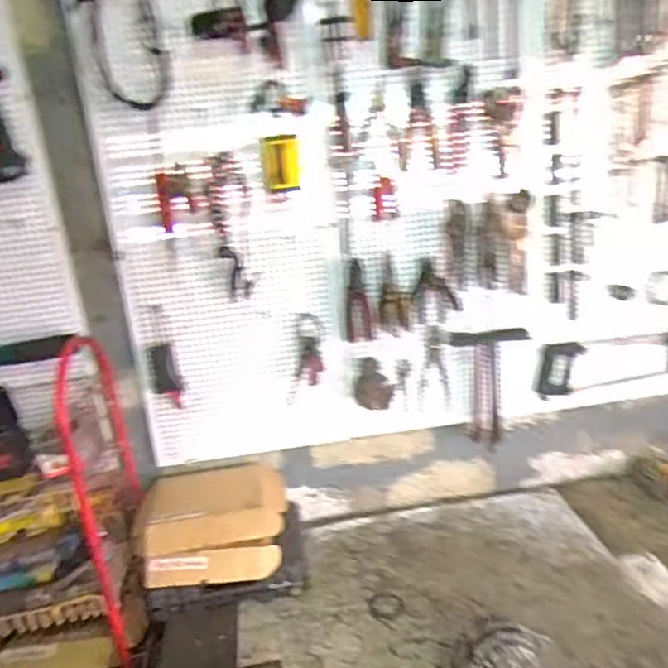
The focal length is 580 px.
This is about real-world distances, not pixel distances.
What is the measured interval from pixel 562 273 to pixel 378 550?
0.86m

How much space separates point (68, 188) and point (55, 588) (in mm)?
889

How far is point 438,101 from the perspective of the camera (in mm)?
1328

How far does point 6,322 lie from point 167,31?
0.76 meters

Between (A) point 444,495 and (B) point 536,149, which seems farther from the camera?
(A) point 444,495

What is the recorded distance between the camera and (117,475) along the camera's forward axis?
4.873 ft

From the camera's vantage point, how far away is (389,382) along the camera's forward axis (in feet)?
5.08

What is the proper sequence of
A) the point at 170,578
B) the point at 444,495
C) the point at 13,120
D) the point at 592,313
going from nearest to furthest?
the point at 13,120 → the point at 170,578 → the point at 592,313 → the point at 444,495

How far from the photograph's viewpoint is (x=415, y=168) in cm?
136.4

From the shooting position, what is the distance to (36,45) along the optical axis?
1177 mm

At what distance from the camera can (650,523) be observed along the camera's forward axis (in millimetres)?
1617

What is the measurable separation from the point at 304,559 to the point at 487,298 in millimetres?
809

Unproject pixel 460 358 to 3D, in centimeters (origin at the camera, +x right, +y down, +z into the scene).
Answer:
(33.6, 6.3, 155.7)

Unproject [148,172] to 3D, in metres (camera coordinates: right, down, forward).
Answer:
(-0.408, -0.355, 1.267)

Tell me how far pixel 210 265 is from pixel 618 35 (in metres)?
1.08

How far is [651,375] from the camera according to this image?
1646 mm

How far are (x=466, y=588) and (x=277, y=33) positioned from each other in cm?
131.7

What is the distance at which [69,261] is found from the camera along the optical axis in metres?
1.34

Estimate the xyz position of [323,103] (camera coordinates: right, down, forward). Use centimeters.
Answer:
(-2.4, -51.4, 128.4)

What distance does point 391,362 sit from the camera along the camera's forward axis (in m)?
1.53

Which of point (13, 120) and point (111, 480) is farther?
point (111, 480)

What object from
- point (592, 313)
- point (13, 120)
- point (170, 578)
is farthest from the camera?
point (592, 313)

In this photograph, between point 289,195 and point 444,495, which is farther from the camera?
point 444,495
